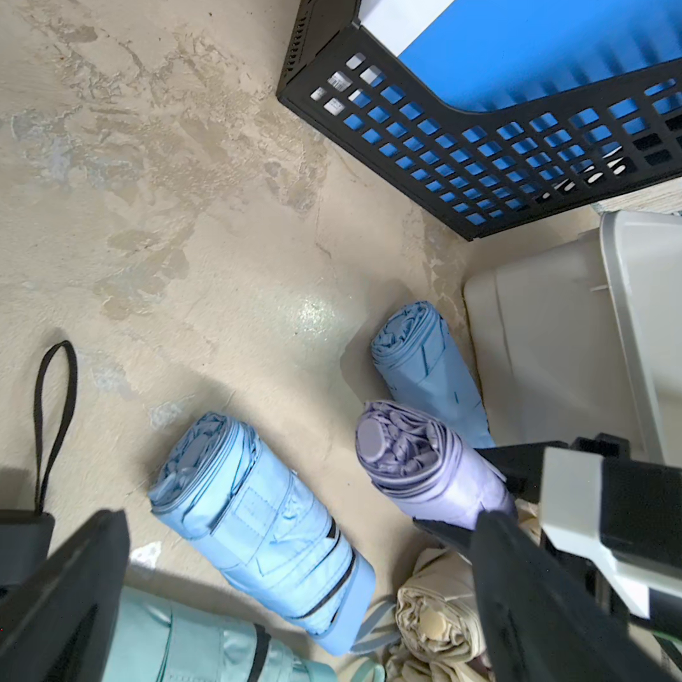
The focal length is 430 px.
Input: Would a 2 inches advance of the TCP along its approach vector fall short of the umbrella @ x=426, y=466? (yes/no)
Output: Yes.
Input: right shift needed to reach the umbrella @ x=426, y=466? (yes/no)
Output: Yes.
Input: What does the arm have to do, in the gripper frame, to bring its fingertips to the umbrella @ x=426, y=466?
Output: Right 2.4 inches, down 3.3 inches, forward 3.6 inches.
